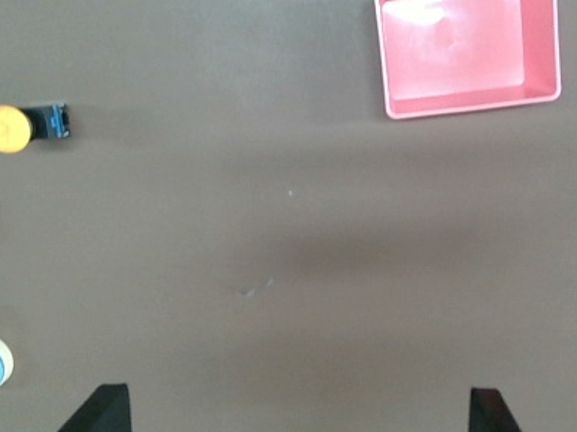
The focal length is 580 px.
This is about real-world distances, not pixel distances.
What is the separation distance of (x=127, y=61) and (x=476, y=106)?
319mm

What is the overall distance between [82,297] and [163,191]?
5.57 inches

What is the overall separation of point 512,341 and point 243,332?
0.276 meters

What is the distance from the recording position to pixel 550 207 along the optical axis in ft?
1.776

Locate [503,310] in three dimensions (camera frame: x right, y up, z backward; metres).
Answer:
(0.218, -0.096, -0.572)

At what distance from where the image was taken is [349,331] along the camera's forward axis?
0.592m

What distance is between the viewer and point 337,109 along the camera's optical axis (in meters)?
0.537

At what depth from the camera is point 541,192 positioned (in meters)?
0.538

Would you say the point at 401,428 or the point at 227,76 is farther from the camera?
the point at 401,428

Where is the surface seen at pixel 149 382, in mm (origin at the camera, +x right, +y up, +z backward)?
(-143, -174, -626)

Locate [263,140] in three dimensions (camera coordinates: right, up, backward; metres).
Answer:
(-0.023, 0.072, -0.551)

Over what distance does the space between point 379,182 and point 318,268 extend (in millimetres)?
106

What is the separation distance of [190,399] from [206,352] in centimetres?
5.9

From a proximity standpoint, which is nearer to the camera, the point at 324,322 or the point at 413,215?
the point at 413,215

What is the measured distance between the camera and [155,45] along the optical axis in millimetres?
537

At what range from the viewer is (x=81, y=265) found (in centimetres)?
60.0

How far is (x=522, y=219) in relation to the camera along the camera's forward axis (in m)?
0.547

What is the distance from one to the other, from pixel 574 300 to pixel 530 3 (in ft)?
0.969

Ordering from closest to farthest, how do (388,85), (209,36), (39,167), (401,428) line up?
(388,85) → (209,36) → (39,167) → (401,428)

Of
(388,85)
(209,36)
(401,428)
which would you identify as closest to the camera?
(388,85)

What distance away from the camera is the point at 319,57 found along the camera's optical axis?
526 mm

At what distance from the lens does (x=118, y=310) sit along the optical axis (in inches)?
23.95

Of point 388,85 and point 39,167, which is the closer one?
point 388,85
